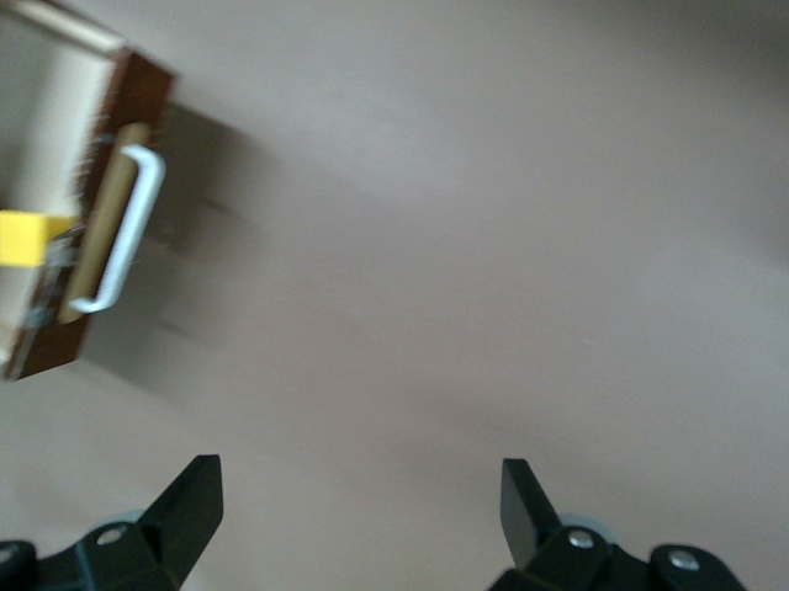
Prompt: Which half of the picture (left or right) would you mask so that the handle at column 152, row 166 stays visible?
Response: right

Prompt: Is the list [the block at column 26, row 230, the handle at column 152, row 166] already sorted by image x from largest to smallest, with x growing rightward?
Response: no

